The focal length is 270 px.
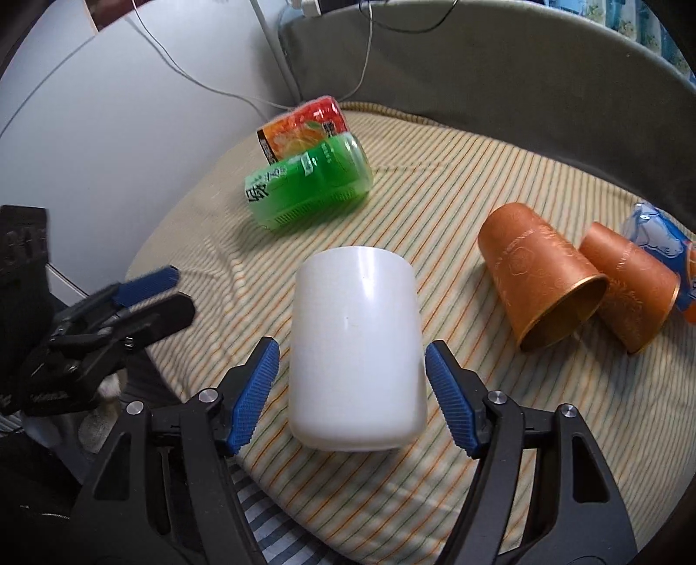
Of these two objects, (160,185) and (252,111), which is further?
(252,111)

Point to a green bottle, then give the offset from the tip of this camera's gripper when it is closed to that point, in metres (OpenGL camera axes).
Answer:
(308, 187), offset (-0.038, 0.116, -0.104)

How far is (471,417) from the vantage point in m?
0.067

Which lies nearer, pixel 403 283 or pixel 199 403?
pixel 199 403

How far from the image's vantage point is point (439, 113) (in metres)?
0.341

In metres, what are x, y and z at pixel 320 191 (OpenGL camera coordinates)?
(-0.026, 0.076, -0.238)

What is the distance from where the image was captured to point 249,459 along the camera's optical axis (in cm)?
14.9

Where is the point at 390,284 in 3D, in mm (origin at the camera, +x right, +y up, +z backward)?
(20, -5, -129)

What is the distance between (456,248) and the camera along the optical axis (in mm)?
206

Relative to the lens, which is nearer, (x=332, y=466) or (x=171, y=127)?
(x=332, y=466)

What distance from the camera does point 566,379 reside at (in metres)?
0.124

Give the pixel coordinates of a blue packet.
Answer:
(661, 243)

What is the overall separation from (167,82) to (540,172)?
1.938 ft

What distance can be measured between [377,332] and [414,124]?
0.324m

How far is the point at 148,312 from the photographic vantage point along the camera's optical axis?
9.9 centimetres

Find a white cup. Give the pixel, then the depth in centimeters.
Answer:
(354,360), 10.6 centimeters

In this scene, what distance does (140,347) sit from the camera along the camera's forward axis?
91 mm

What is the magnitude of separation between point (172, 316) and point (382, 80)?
1.443 feet

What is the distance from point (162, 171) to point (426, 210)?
0.461 metres

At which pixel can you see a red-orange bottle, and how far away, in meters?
[300, 127], 0.254 meters

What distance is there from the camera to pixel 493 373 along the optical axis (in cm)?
14.5
